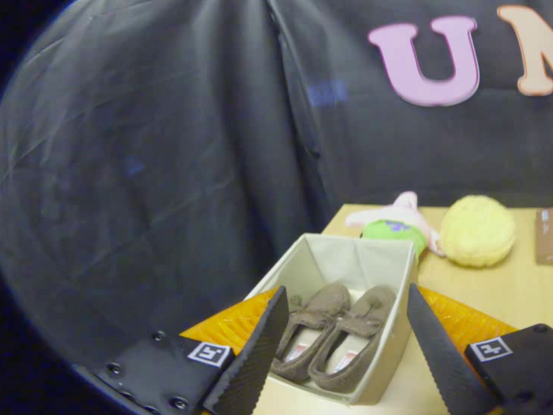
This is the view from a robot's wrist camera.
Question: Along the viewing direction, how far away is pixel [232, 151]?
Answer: It's about 739 mm away.

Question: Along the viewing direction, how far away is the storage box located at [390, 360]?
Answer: It's about 229 mm away.

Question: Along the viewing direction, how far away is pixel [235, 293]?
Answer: It's about 781 mm away.

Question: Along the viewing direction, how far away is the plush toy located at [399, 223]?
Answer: It's about 437 mm away.

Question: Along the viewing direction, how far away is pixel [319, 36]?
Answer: It's about 635 mm away.

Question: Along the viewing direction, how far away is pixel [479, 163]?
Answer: It's about 523 mm away.

